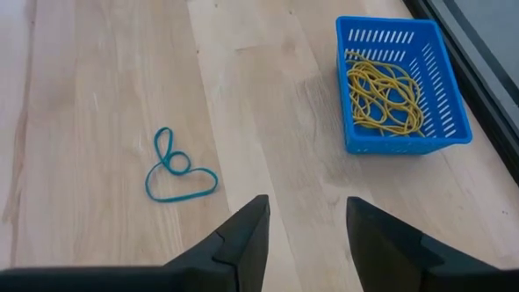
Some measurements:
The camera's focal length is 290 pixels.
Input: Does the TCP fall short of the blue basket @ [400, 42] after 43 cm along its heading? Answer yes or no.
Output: No
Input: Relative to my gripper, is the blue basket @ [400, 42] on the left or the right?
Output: Right
